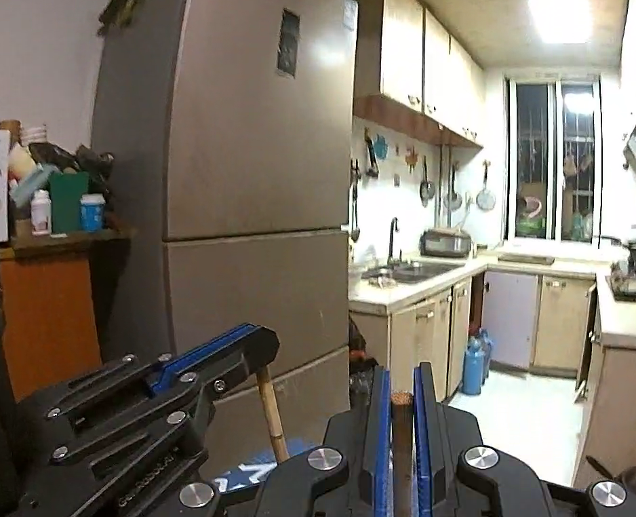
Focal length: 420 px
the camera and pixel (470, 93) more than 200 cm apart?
Yes.

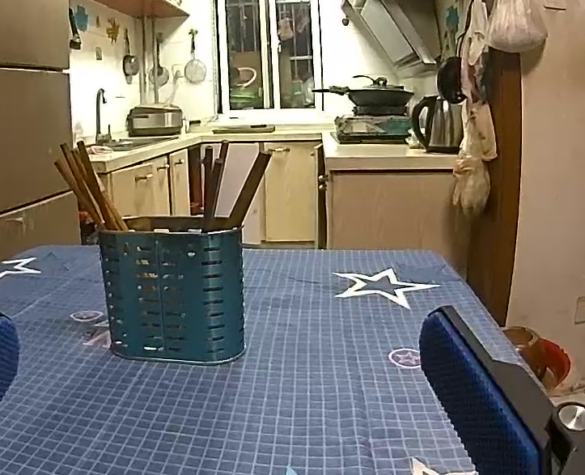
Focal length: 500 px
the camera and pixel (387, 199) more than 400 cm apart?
No.

